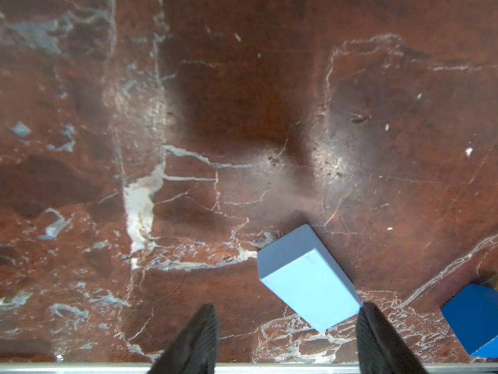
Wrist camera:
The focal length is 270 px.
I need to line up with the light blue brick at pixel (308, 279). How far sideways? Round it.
1 centimeter to the right

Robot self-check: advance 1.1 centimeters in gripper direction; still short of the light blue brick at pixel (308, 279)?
yes

